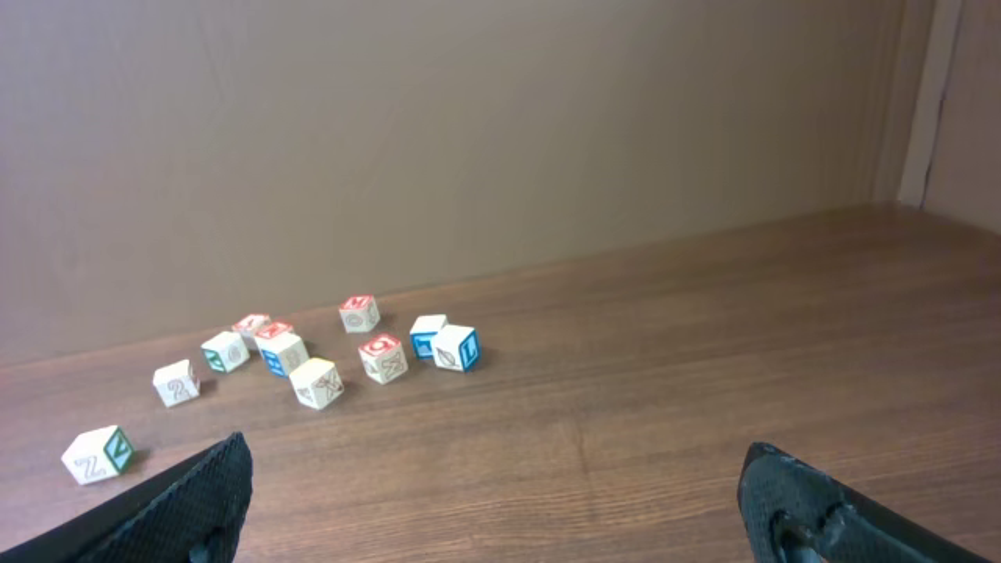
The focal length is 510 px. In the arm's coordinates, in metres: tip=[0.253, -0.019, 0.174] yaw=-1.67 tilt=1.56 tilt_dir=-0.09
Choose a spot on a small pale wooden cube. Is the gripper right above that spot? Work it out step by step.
Small pale wooden cube: at (99, 452)
Spot straight below the gripper: below the picture
Error right in the picture ~ -0.345 m
Error up in the picture ~ 0.225 m
Picture right, in the arm's axes = (cos(yaw), sin(yaw)) = (cos(-1.67), sin(-1.67)) = (-0.099, -0.995)
Picture up, in the arm's axes = (-sin(yaw), cos(yaw)) = (0.995, -0.099)
Move = error right * picture right + error up * picture up = -0.345 * (-0.099, -0.995) + 0.225 * (0.995, -0.099) = (0.258, 0.321) m
Target = tip + move = (0.253, -0.019) + (0.258, 0.321) = (0.511, 0.302) m
Length of the move = sqrt(0.258**2 + 0.321**2) = 0.412 m
Lined up (within 0.02 m)? 0.412 >= 0.02, so no
